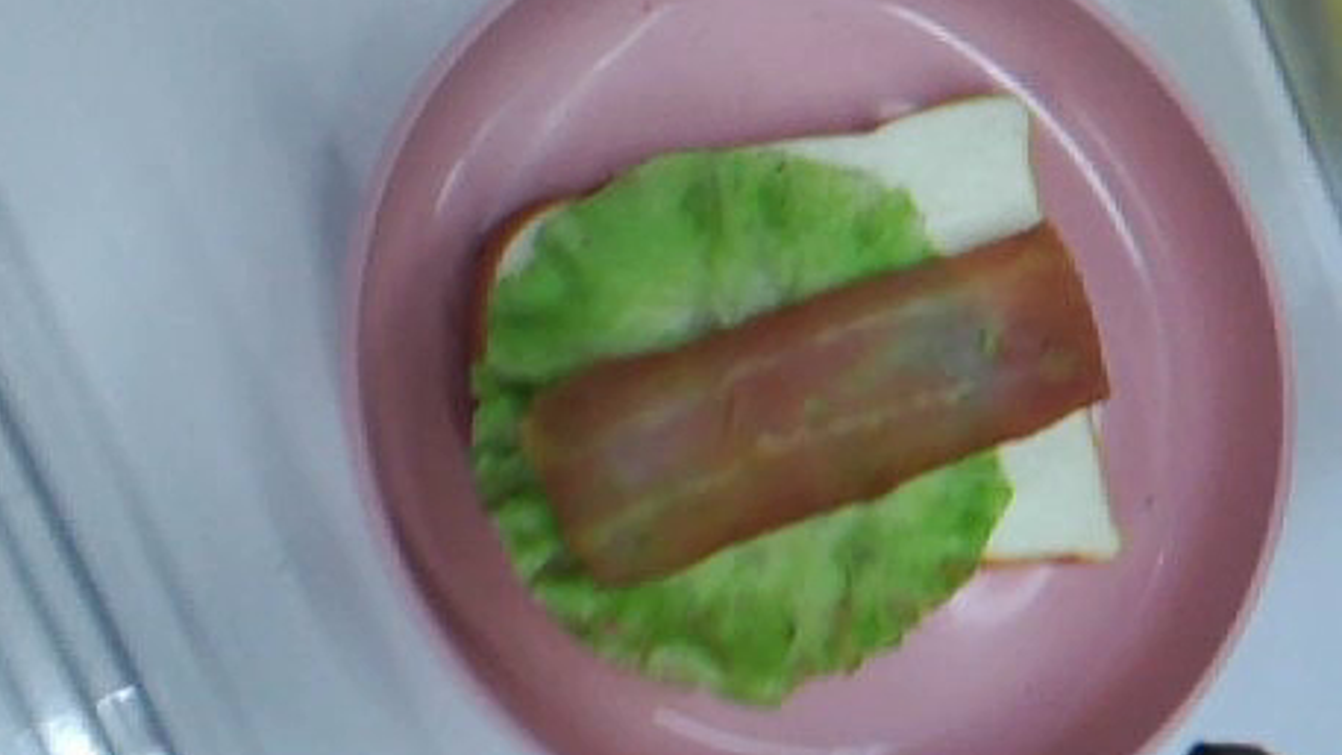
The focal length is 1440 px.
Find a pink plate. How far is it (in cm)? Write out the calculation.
Location: (741, 19)
Edge pixels: (426, 601), (1211, 153)
Apparent size = √((1211 - 426)² + (601 - 153)²) = 904 px
Real size ≈ 19.7 cm
Distance from the camera = focal length × real size / apparent size = 1440 × 19.7 / 904 = 31.4 cm
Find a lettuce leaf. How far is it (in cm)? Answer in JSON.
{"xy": [703, 239], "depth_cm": 29.7}
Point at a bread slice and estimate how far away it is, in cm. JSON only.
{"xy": [958, 157], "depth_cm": 31.6}
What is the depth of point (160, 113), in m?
0.298
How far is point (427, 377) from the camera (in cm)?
29.7
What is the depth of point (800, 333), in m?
0.296
